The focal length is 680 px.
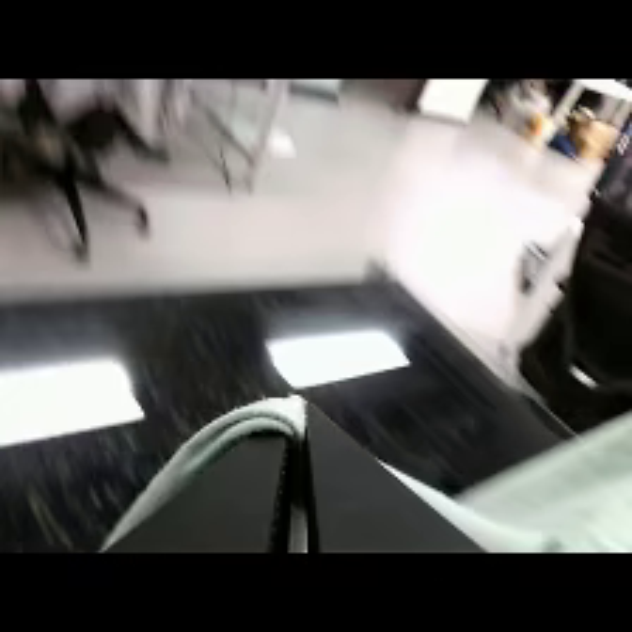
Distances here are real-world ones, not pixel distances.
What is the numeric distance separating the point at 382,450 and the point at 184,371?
0.32 meters

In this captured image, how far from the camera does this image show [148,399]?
3.059 ft

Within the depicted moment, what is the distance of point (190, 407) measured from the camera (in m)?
0.95

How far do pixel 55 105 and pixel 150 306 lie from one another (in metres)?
0.69

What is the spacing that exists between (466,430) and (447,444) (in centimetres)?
6.4

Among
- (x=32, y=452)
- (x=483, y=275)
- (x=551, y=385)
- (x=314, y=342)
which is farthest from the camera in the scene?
(x=483, y=275)

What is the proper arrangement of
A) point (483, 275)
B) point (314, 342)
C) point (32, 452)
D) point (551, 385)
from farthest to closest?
1. point (483, 275)
2. point (551, 385)
3. point (314, 342)
4. point (32, 452)

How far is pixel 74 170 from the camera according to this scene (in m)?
1.84

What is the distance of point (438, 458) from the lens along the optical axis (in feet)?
3.42

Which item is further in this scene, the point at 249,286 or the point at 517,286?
the point at 517,286

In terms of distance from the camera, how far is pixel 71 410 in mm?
873

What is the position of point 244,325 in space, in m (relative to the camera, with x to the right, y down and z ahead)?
(-0.085, -0.002, 1.143)

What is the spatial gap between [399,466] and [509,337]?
1437 millimetres

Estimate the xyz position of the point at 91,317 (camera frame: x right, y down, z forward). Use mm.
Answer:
(-307, -15, 1025)

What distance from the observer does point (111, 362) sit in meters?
0.96

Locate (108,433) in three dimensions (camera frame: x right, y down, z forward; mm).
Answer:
(-237, 135, 865)

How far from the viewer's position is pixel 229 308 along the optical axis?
116.7 cm

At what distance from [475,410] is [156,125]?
40.24 inches

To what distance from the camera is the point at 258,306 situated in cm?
120.2

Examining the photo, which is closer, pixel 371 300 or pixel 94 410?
pixel 94 410

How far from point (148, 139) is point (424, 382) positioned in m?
0.93

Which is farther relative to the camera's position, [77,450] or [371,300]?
[371,300]

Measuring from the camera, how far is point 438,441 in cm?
107.5
